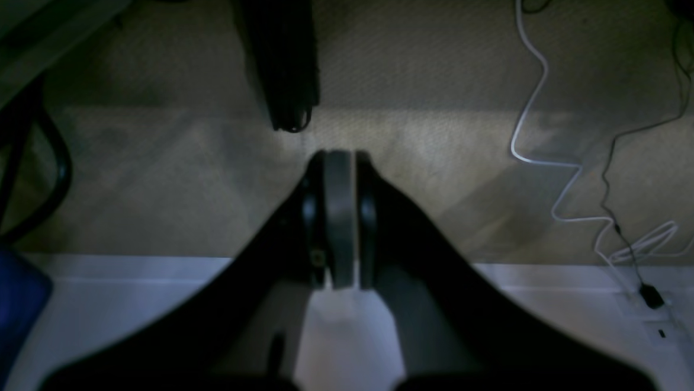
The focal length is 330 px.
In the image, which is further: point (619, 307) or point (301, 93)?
point (619, 307)

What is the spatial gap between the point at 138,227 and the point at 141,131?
0.407m

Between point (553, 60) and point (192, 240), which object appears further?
point (192, 240)

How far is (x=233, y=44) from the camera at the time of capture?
62.9 centimetres

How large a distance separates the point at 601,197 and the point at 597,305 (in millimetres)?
457

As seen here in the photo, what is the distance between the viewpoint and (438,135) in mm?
808

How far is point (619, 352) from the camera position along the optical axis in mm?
1068

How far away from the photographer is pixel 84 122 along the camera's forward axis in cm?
75.6

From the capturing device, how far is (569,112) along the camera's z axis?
756 millimetres

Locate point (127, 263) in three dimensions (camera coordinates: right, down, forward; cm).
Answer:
(-75.8, 23.5, 112.2)

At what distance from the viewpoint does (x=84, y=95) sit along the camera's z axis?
2.310ft

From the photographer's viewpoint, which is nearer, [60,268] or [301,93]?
[301,93]

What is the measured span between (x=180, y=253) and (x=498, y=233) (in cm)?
110.6

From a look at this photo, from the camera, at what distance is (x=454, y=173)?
0.898m

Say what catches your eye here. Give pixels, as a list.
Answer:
- white cable [528, 105]

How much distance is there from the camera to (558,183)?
92.6cm

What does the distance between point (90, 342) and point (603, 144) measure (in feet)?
5.097

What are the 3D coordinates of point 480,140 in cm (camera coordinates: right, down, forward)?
(33.7, -13.9, 81.6)
